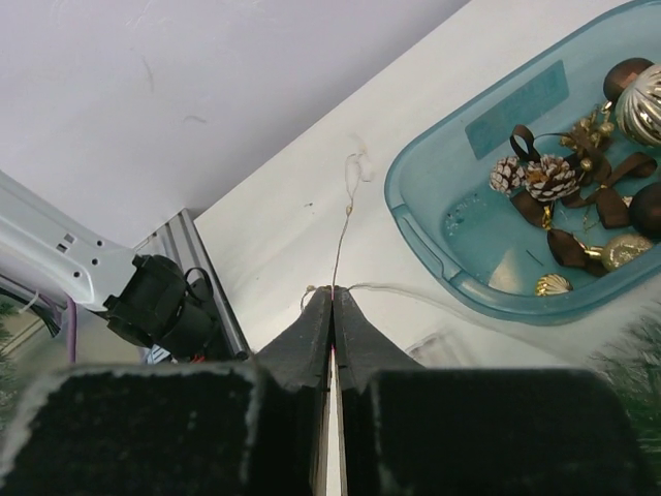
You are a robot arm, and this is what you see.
**Check the distance from my fingertips to the pinecone at pixel (x=508, y=175).
A) 33.3 centimeters B) 48.0 centimeters**
A

**How should I move, left or right, to get my gripper in line with the dark brown ball ornament at pixel (x=646, y=204)?
A) left B) right**
B

**To get my fingers lined up with the tray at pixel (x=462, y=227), which way and how far do I move sideways?
A) left 14.1 centimeters B) right 14.1 centimeters**
B

**What distance separates the dark brown ball ornament at pixel (x=646, y=204) from the camera?
A) 320.3 centimeters B) 32.7 centimeters C) 149.7 centimeters D) 69.9 centimeters**
B

